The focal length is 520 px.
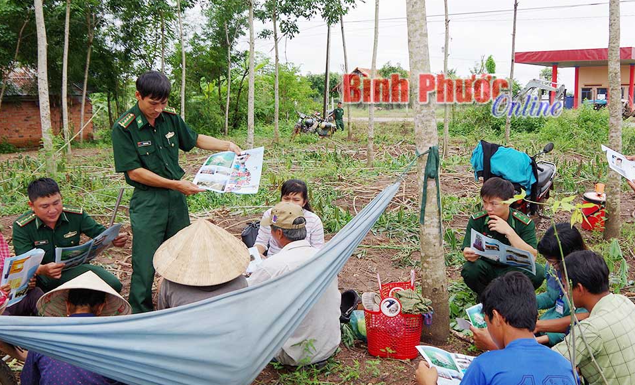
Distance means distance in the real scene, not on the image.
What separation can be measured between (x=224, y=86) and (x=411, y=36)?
1854cm

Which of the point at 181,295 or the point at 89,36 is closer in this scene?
the point at 181,295

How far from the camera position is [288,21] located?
42.1 ft

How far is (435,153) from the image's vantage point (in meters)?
2.63

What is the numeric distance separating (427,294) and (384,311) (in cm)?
34

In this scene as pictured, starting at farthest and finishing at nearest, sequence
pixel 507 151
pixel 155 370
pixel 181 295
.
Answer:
1. pixel 507 151
2. pixel 181 295
3. pixel 155 370

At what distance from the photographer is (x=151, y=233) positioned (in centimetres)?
288

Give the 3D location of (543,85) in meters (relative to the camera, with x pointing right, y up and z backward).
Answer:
(4.87, 2.30, -10.94)

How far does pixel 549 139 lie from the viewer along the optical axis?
1012 centimetres

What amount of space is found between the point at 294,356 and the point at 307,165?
575 cm

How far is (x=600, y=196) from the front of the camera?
4635 mm

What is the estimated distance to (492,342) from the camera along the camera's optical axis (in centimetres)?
202

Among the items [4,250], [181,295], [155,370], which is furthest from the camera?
[4,250]

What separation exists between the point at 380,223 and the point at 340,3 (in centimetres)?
910

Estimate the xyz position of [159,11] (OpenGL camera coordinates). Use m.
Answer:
(-4.12, 4.72, -13.89)

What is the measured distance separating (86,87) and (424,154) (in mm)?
14821

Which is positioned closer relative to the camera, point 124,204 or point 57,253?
point 57,253

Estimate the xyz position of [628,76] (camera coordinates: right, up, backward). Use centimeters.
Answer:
(1321, 495, -2144)

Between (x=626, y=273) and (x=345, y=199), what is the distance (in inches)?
117

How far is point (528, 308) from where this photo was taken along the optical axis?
61.2 inches

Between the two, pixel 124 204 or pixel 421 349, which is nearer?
pixel 421 349

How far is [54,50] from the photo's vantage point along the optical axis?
45.8 ft

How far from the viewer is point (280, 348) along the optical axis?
211cm
